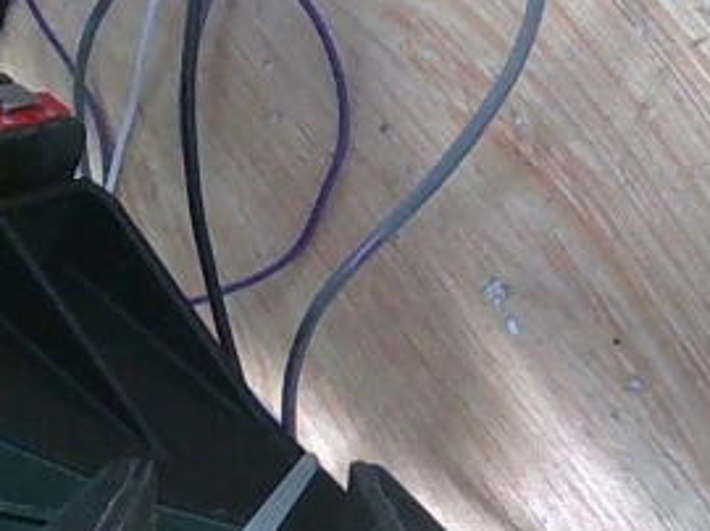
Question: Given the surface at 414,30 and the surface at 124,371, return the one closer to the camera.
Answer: surface at 124,371

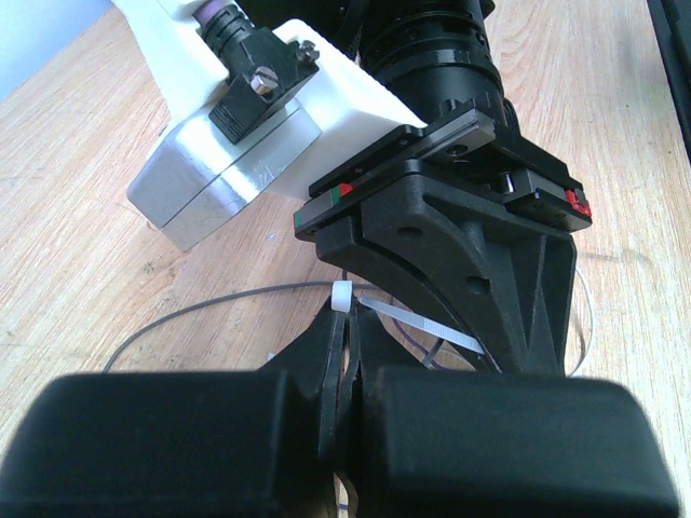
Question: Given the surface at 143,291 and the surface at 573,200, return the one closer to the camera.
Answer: surface at 573,200

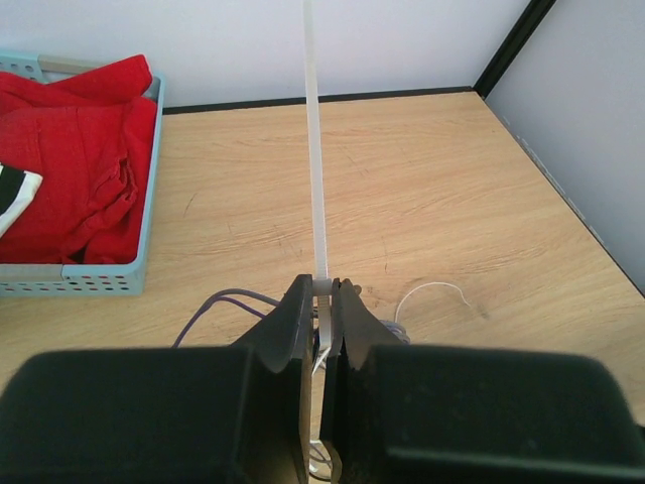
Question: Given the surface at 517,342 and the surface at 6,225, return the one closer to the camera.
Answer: surface at 6,225

